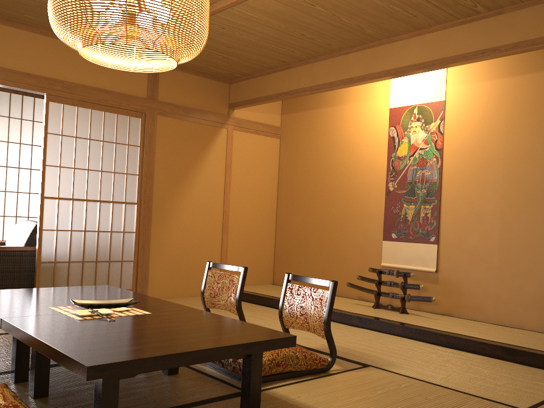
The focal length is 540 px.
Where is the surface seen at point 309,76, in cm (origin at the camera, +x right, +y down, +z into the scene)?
(37, -125, 534)

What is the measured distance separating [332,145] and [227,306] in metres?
2.78

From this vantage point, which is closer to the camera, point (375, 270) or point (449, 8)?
point (449, 8)

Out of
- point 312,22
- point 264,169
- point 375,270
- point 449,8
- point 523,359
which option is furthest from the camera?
point 264,169

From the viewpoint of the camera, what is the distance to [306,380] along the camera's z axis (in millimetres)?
2997

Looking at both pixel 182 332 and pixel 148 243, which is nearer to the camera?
pixel 182 332

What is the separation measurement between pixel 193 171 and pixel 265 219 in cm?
120

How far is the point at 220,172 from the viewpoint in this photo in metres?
6.24

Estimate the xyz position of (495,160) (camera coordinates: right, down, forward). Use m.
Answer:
(1.96, -0.38, 4.71)

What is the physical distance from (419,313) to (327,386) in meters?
2.36

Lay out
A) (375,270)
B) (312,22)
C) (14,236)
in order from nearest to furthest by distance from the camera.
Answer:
(312,22) < (375,270) < (14,236)

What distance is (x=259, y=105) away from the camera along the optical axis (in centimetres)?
662

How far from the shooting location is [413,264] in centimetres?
524

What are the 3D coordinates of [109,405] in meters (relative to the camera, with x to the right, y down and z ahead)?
(-0.60, 0.75, 2.00)

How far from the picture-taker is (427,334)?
4166 mm

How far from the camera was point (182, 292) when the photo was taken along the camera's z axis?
5906mm

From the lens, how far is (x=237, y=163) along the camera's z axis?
6.41m

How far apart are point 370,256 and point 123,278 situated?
4809 millimetres

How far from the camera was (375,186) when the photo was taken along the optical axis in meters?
5.68

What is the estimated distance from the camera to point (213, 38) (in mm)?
4897

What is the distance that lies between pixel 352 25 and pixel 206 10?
1.96 m

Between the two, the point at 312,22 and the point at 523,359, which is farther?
the point at 312,22

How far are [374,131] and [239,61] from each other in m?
1.59
